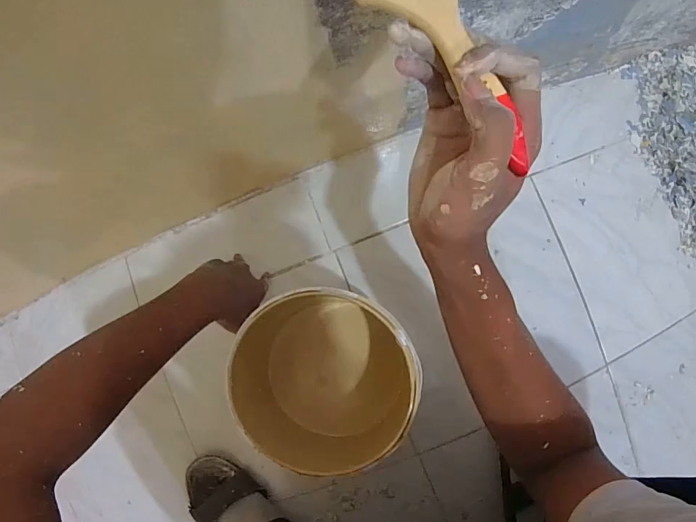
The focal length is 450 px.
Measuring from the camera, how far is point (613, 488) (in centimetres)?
24.2

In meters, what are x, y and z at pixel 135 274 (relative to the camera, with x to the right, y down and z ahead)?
(-0.323, 0.019, 0.631)

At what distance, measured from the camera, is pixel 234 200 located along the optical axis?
62.5 centimetres

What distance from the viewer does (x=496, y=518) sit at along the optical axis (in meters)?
0.525

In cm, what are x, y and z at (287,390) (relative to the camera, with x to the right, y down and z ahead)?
(-7.8, 16.4, 55.3)

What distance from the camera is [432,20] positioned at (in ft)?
0.715

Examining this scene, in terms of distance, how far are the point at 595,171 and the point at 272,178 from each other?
1.566 ft

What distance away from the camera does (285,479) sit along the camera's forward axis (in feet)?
1.857

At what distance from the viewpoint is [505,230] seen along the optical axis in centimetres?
59.7

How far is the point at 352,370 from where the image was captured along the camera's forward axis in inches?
21.57

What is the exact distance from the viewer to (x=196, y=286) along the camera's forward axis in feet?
1.413

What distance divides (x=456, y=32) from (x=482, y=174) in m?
0.082

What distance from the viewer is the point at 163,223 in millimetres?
624

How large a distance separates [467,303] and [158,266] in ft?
1.630

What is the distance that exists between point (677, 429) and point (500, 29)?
0.631 m

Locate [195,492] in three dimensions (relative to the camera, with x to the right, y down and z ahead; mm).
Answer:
(-223, 329, 559)

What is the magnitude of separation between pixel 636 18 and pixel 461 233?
0.504 m
